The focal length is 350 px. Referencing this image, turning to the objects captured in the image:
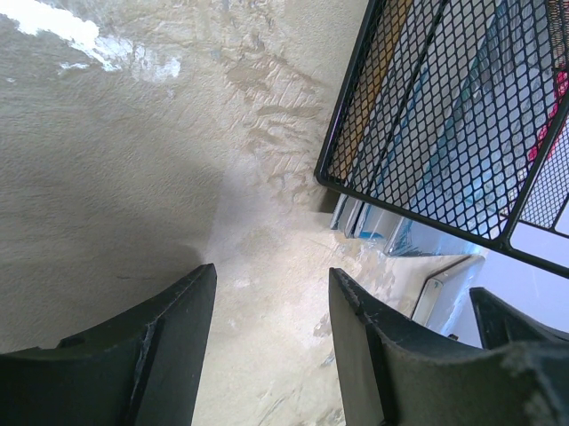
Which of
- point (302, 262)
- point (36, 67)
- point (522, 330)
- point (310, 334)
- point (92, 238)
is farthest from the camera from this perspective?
point (522, 330)

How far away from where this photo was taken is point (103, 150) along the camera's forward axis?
10.6 cm

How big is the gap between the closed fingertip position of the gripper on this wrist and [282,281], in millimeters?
57

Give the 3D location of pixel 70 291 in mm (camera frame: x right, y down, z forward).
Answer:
(-74, 25, 115)

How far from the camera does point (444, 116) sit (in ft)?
0.493

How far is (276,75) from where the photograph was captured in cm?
14.5

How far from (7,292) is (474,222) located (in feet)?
0.555

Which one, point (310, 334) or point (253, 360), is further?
point (310, 334)

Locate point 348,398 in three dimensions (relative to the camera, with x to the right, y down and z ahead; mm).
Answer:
(17, 53, 100)

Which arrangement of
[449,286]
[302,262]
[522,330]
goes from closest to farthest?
[302,262], [522,330], [449,286]

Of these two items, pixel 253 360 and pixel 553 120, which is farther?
pixel 253 360

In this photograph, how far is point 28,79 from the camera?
8.7cm

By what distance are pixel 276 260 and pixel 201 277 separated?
0.229 feet

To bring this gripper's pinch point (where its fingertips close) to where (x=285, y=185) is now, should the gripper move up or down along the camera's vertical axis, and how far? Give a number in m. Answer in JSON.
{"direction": "up", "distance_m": 0.039}

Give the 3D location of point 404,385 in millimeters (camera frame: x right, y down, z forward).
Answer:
(18, 27, 54)

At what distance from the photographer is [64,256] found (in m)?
0.109

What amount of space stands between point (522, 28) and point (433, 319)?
407 millimetres

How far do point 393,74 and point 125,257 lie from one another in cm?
14.2

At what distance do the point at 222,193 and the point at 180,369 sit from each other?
7.2 centimetres

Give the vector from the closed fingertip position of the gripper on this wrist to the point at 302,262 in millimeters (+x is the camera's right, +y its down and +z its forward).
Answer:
(16, 4, 63)

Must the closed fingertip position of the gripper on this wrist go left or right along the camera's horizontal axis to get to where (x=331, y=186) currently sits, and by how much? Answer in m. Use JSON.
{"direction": "right", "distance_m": 0.029}

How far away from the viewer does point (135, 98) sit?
10.8 centimetres

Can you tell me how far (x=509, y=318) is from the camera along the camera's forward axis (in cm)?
31.5

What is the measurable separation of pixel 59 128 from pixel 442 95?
0.145 meters

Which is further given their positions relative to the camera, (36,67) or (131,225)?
(131,225)

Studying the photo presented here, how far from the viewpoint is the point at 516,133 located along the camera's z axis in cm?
13.1

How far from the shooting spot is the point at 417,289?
419 millimetres
